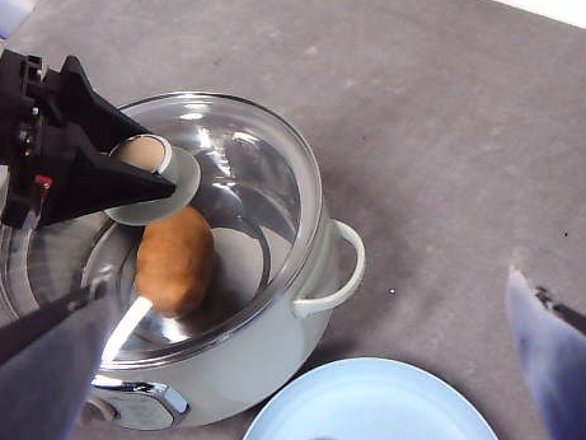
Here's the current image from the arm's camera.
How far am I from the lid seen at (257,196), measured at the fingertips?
39.0 cm
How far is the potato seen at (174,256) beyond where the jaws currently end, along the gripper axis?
26.9 cm
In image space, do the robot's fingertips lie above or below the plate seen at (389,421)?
above
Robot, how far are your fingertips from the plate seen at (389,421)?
5.7 cm
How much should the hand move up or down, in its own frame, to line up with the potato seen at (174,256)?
13.4 cm down
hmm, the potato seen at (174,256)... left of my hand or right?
left
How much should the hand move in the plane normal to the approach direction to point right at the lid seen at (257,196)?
5.0 cm left / 12.5 cm down
